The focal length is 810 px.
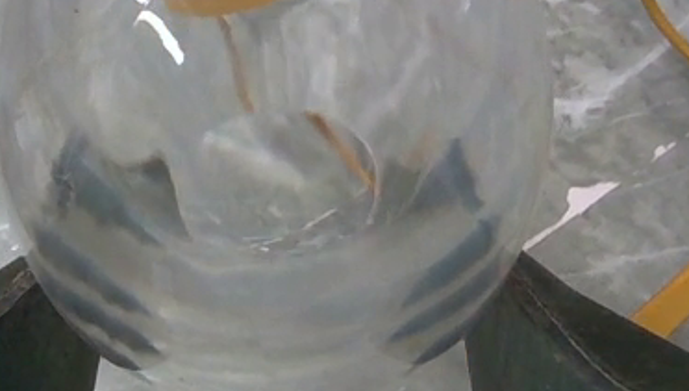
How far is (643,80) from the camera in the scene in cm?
33.9

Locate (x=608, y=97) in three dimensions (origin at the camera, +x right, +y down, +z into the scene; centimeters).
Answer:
(11.1, -4.2, 33.9)

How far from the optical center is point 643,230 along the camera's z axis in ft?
1.068

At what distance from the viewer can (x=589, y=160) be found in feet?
1.095

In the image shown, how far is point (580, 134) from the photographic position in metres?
0.337

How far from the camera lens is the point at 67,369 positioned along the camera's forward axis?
4.75 inches

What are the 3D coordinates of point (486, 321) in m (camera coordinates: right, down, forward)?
(0.022, 0.019, 0.126)

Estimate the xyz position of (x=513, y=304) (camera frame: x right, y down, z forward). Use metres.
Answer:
(0.022, 0.014, 0.109)

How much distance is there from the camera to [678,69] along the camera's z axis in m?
0.338

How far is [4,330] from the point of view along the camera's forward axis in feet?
0.314

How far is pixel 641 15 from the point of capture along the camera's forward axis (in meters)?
0.345

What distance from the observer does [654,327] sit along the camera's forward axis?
313mm
